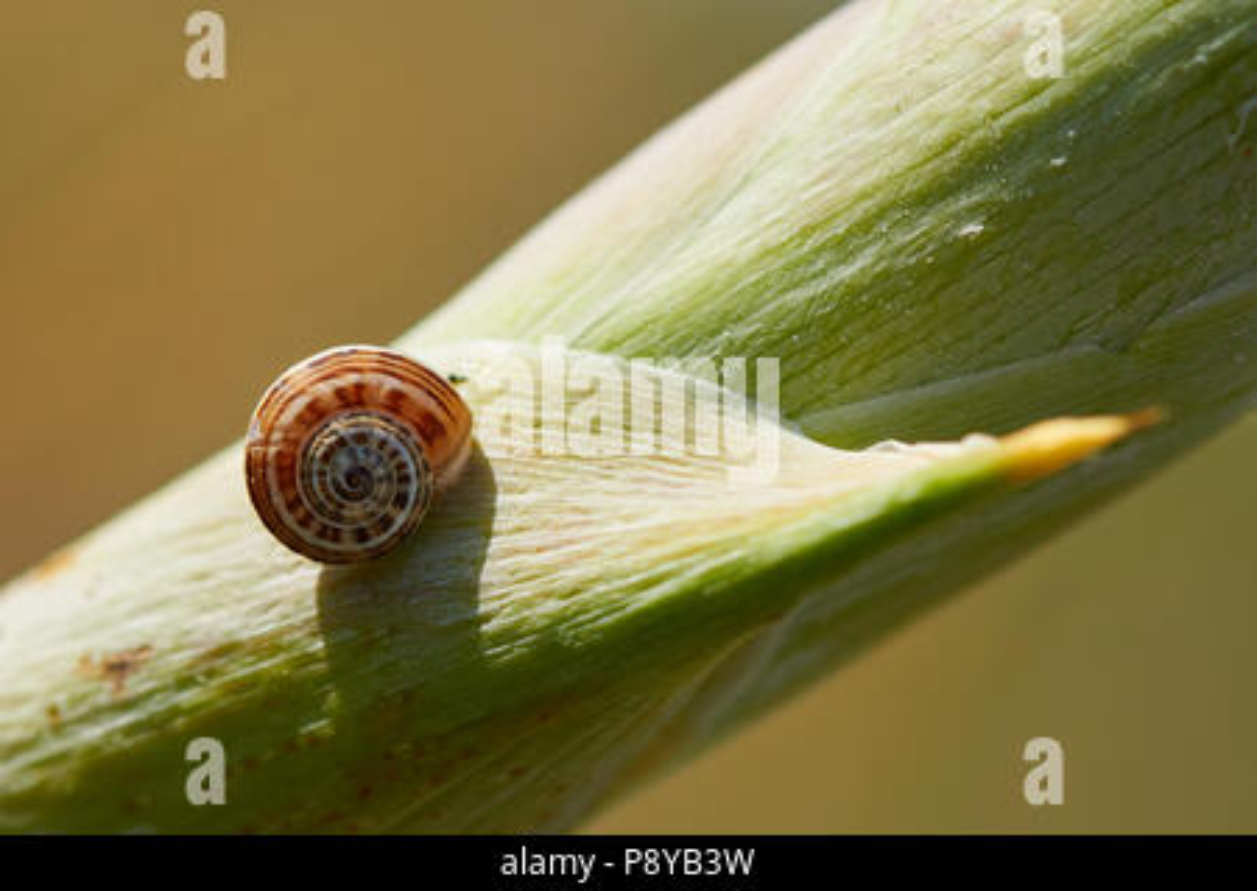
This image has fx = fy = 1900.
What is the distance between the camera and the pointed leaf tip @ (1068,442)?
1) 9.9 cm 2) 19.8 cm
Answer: 1)
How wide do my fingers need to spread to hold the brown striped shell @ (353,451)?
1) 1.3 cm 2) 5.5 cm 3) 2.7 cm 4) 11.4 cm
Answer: 1)
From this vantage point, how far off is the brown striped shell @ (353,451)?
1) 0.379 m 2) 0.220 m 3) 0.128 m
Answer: 3)
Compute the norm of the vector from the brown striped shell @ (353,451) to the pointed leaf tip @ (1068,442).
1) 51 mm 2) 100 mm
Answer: 1)
